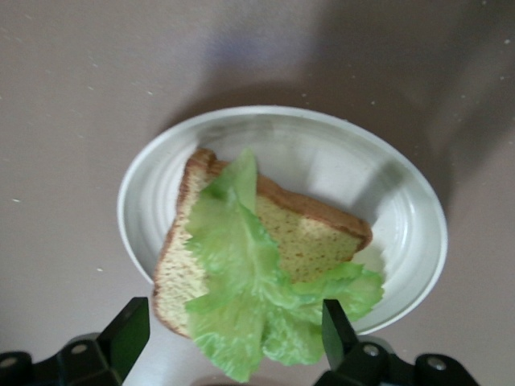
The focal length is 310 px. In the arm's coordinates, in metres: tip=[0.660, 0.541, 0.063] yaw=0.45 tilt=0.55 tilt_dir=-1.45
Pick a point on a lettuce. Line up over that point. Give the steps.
Lettuce: pixel (241, 273)
Going straight down, the gripper lands at: (247, 276)
Gap right in the picture: about -0.004 m
Gap up in the picture: about 0.000 m
Picture right, in the arm's axes = (cos(yaw), sin(yaw)) = (cos(0.45), sin(0.45)) = (0.900, 0.435)
Picture up, in the arm's axes = (-sin(yaw), cos(yaw)) = (-0.435, 0.900)
Move = gap right * picture right + gap up * picture up = -0.004 * (0.900, 0.435) + 0.000 * (-0.435, 0.900) = (-0.004, -0.002) m
Goal = tip + move = (0.660, 0.541) + (-0.004, -0.002) = (0.656, 0.539) m
Length of the move = sqrt((-0.004)^2 + (-0.002)^2) = 0.004 m
Lined up already (within 0.02 m)? 0.004 < 0.02, so yes
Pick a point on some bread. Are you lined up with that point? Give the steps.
Bread: pixel (313, 237)
Going straight down, the gripper lands at: (247, 276)
Gap right in the picture: about 0.035 m
Gap up in the picture: about 0.015 m
Picture right, in the arm's axes = (cos(yaw), sin(yaw)) = (cos(0.45), sin(0.45)) = (0.900, 0.435)
Picture up, in the arm's axes = (-sin(yaw), cos(yaw)) = (-0.435, 0.900)
Move = gap right * picture right + gap up * picture up = 0.035 * (0.900, 0.435) + 0.015 * (-0.435, 0.900) = (0.025, 0.029) m
Goal = tip + move = (0.660, 0.541) + (0.025, 0.029) = (0.685, 0.570) m
Length of the move = sqrt(0.025^2 + 0.029^2) = 0.038 m
Lined up (within 0.02 m)? 0.038 >= 0.02, so no
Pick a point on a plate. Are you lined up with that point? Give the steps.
Plate: pixel (385, 184)
Going straight down, the gripper lands at: (247, 276)
Gap right in the picture: about 0.071 m
Gap up in the picture: about 0.048 m
Picture right, in the arm's axes = (cos(yaw), sin(yaw)) = (cos(0.45), sin(0.45)) = (0.900, 0.435)
Picture up, in the arm's axes = (-sin(yaw), cos(yaw)) = (-0.435, 0.900)
Move = gap right * picture right + gap up * picture up = 0.071 * (0.900, 0.435) + 0.048 * (-0.435, 0.900) = (0.043, 0.074) m
Goal = tip + move = (0.660, 0.541) + (0.043, 0.074) = (0.703, 0.615) m
Length of the move = sqrt(0.043^2 + 0.074^2) = 0.086 m
Lined up (within 0.02 m)? 0.086 >= 0.02, so no
